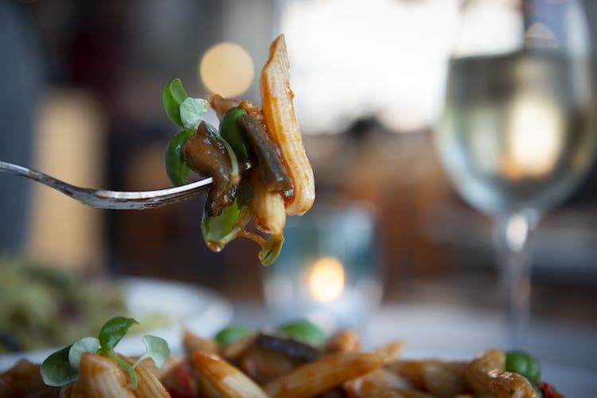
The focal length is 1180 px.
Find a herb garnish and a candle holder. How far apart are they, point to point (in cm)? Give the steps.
Herb garnish: pixel (102, 346), depth: about 37.3 cm
Candle holder: pixel (327, 268), depth: about 66.9 cm
Gap across the image: about 7.9 cm
Depth gap = 66.9 - 37.3 = 29.6 cm
Total distance = sqrt(gap across the image^2 + depth gap^2) = sqrt(7.9^2 + 29.6^2) = 30.6 cm
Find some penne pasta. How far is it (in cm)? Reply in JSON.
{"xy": [286, 127], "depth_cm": 38.7}
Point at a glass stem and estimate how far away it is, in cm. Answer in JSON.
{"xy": [516, 270], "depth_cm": 58.3}
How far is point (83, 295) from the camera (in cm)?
64.2
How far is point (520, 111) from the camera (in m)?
0.590
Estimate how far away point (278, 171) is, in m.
0.379
